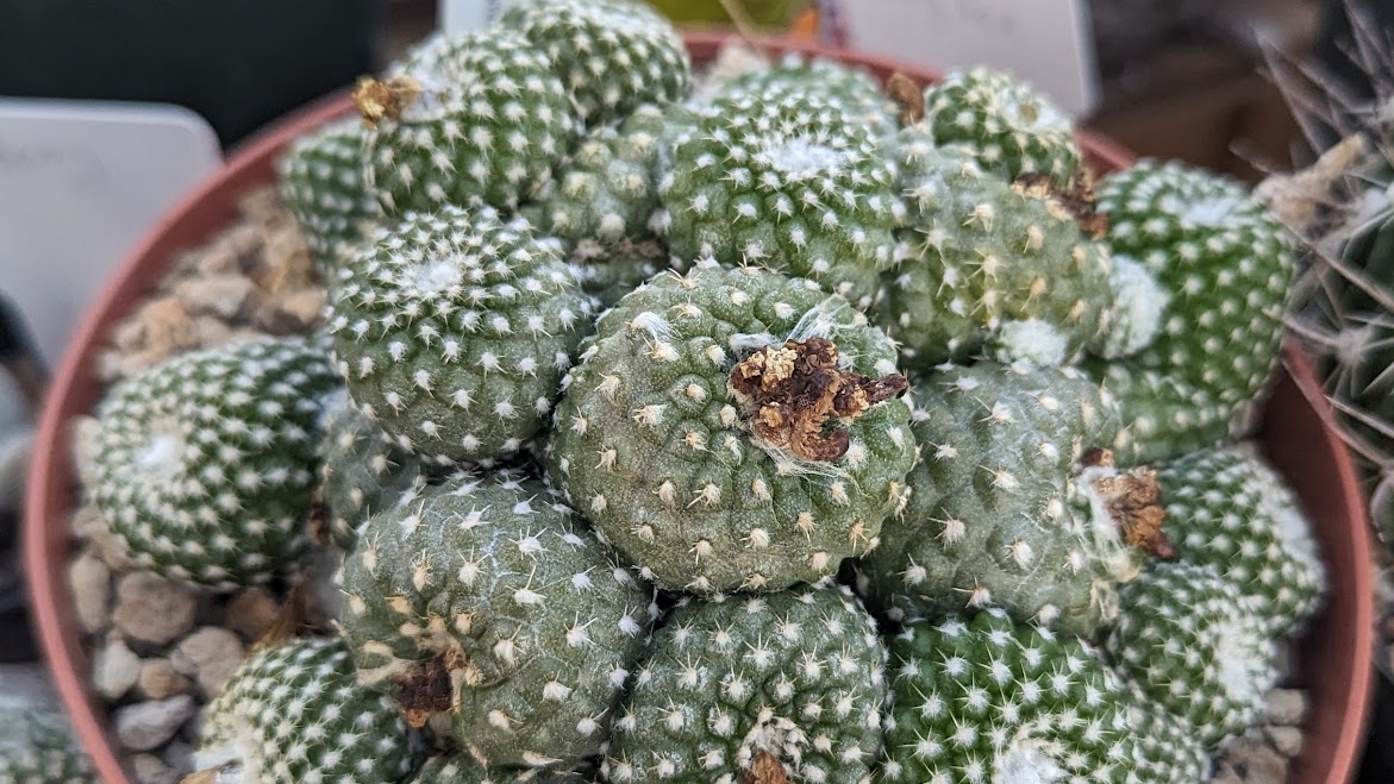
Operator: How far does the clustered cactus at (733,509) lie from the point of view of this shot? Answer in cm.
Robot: 21.3 centimeters.
